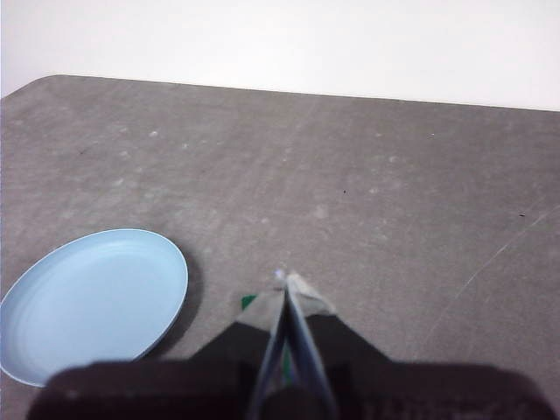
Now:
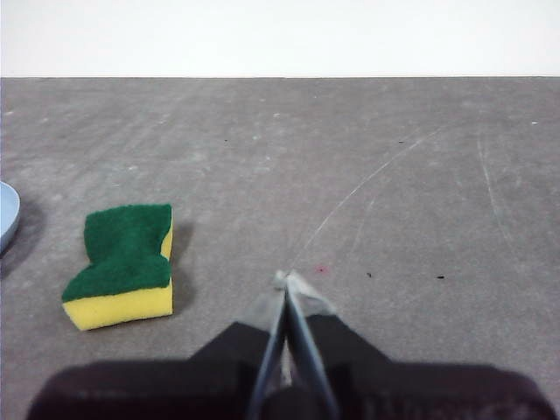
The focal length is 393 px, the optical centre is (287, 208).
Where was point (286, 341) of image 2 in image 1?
on the gripper
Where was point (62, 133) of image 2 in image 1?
[202, 167]
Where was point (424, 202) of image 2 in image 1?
[540, 307]
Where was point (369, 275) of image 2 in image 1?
hidden
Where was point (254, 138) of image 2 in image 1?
[371, 192]
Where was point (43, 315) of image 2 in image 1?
hidden
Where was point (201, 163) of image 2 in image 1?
[323, 221]
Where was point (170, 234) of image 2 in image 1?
hidden
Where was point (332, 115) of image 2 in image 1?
[450, 165]
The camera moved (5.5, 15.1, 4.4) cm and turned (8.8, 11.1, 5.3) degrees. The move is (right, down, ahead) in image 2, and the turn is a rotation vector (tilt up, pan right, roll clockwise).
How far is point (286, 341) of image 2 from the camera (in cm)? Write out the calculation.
Same point in image 1: it moves with the camera, so can't triangulate
Depth by eye ≈ 12.0 cm
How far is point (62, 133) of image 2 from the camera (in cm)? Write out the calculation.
Same point in image 1: (202, 167)
Lens distortion: small
Without the rotation = (202, 167) rotated by (-8.8, -11.1, -5.3) degrees = (117, 239)
Parallax in y = 239 - 133 = 106 px
Pixels from centre = 239 - 208 = 31 px
Depth = (focal length × move down - pixels from centre × move ahead) / parallax = (393 × 15.1 - 31 × 4.4) / 106 = (5934.3 - 136.4) / 106 = 5797.9 / 106 = 54.7 cm
